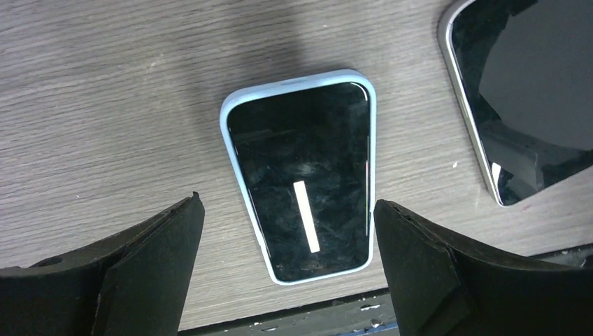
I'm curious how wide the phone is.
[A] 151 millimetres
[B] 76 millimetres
[B] 76 millimetres
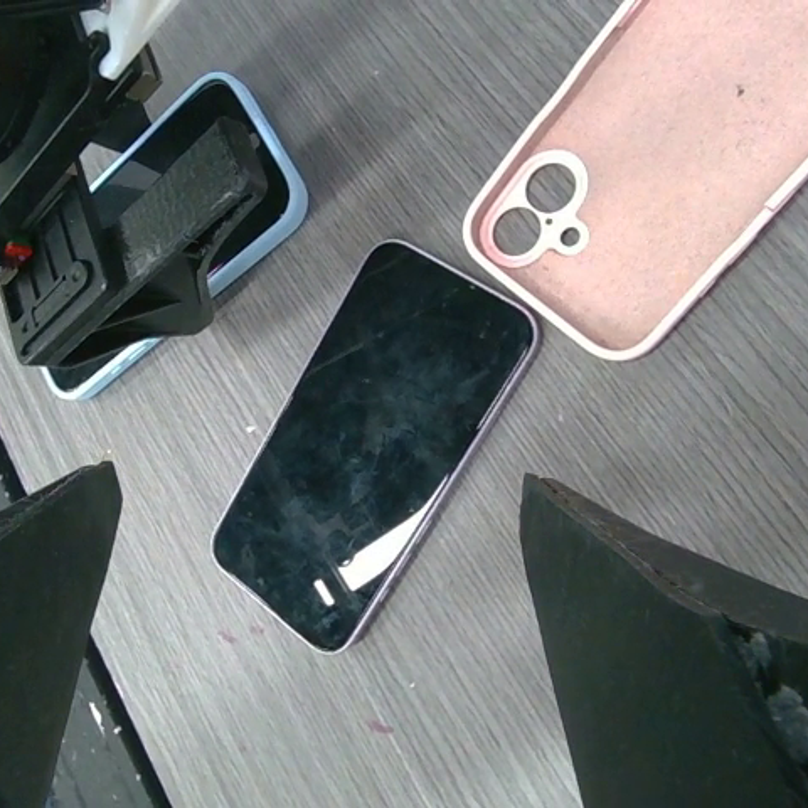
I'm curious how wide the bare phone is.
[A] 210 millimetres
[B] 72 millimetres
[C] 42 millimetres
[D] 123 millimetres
[B] 72 millimetres
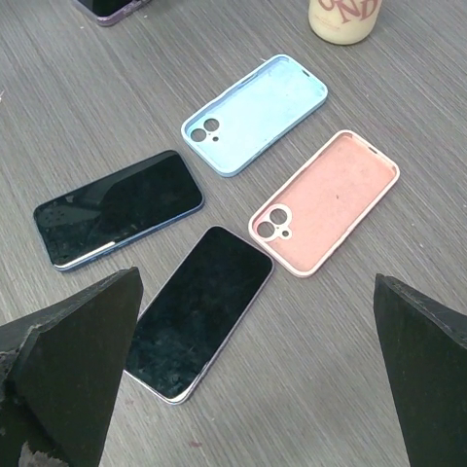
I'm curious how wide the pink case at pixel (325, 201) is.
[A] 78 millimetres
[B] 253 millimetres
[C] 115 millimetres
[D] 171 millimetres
[A] 78 millimetres
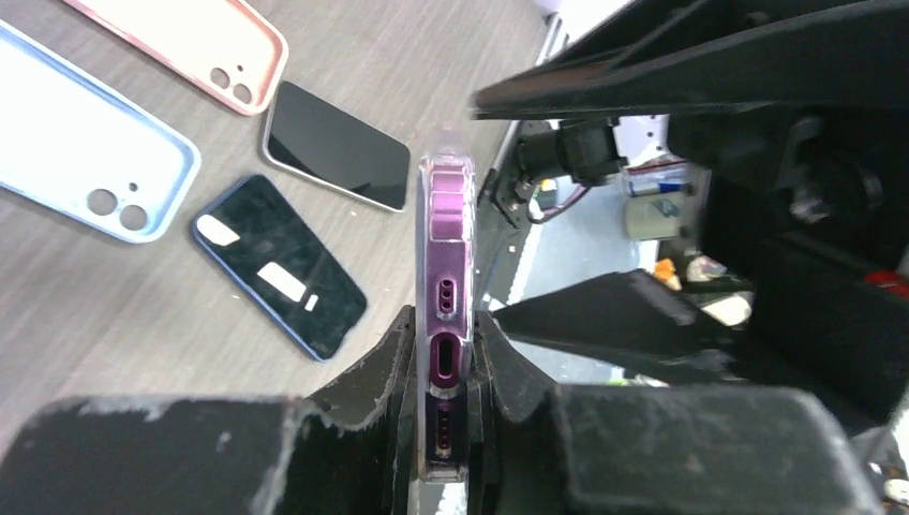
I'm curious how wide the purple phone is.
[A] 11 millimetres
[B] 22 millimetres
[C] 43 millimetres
[A] 11 millimetres
